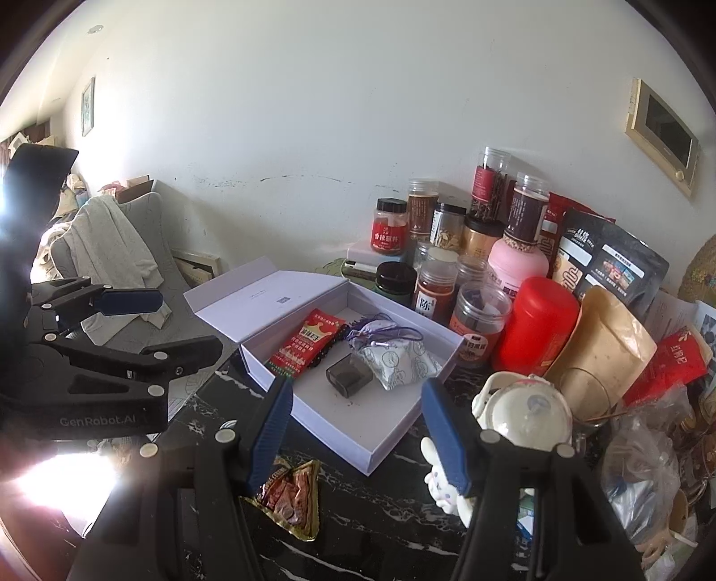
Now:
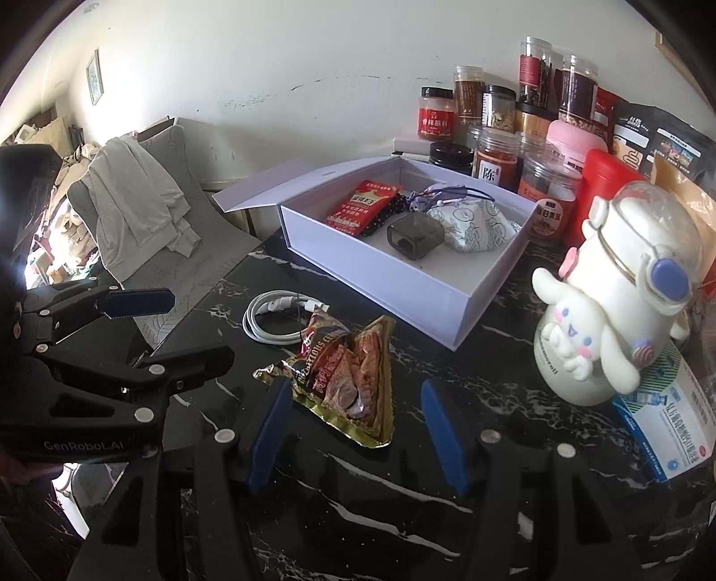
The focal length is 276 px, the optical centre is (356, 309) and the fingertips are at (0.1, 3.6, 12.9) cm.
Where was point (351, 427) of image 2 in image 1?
[291, 528]
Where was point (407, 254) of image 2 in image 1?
[341, 392]
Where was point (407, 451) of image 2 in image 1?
[329, 542]
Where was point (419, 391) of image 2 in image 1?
[339, 504]
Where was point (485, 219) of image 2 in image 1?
[411, 359]
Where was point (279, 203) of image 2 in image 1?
[238, 341]
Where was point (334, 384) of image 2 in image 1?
[279, 505]
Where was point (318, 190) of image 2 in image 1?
[271, 326]
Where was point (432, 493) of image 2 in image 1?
[345, 567]
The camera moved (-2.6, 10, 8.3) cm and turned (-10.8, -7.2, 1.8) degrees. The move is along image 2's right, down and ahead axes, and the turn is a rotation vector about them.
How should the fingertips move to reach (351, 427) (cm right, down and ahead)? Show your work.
Match in image 1: (291, 528)
Lens distortion: too large to triangulate
Depth by eye ≈ 15.5 cm
Right of the camera ≈ -0.3 cm
Down from the camera ≈ 7.2 cm
From the fingertips = (right, down, depth) - fingertips = (-0.3, 7.2, 15.5) - (0.1, 3.6, 12.9) = (-0.4, 3.6, 2.6) cm
Between the fingers? no
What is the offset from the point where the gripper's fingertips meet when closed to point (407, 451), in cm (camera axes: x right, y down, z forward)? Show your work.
Match in image 1: (329, 542)
Lens distortion: too large to triangulate
Depth by eye ≈ 16.5 cm
Right of the camera ≈ 3.5 cm
Down from the camera ≈ 9.6 cm
From the fingertips = (right, down, depth) - fingertips = (3.5, 9.6, 16.5) - (0.1, 3.6, 12.9) = (3.4, 6.0, 3.6) cm
Between the fingers? no
